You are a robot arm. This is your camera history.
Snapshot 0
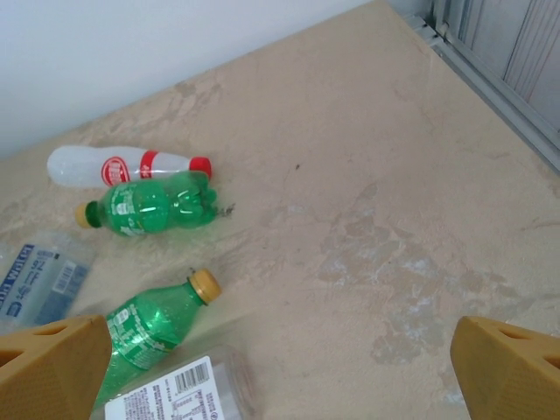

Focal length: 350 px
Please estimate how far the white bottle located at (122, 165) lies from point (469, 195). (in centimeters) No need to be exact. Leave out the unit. 37
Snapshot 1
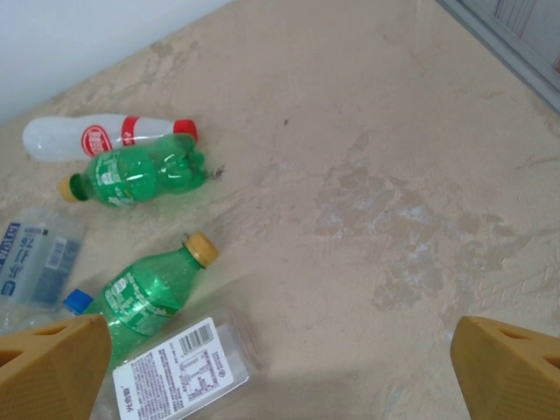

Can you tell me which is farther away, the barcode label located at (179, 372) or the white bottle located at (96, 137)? white bottle
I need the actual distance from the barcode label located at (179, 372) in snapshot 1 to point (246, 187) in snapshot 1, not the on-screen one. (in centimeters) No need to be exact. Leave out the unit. 18
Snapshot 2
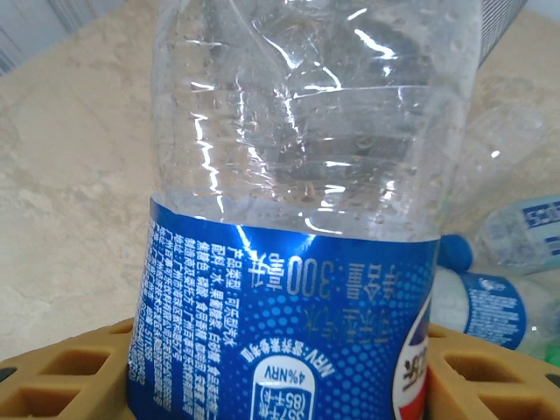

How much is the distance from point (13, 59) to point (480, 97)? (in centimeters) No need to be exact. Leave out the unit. 63
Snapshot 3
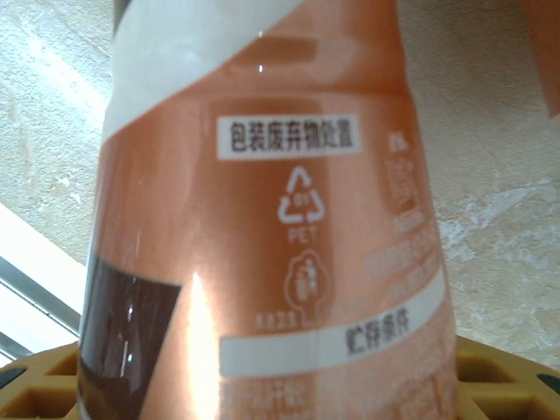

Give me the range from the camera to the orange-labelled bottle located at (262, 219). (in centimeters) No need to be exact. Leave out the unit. 5
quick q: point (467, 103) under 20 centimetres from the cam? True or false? True
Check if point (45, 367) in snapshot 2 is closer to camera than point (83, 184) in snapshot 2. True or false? True
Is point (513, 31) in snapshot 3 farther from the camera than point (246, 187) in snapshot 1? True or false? False
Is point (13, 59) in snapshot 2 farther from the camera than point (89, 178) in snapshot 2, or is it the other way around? point (13, 59) in snapshot 2
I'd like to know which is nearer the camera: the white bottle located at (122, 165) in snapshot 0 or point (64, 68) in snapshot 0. white bottle located at (122, 165) in snapshot 0
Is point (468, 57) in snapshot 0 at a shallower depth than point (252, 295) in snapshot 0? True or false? False
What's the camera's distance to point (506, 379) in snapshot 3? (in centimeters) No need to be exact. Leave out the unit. 6
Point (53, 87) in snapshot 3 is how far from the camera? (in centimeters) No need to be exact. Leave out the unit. 8
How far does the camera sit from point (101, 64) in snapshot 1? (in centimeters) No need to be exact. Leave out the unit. 52
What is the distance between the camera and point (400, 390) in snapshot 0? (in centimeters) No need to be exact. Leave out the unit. 26
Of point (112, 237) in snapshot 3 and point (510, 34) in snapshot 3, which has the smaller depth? point (112, 237) in snapshot 3
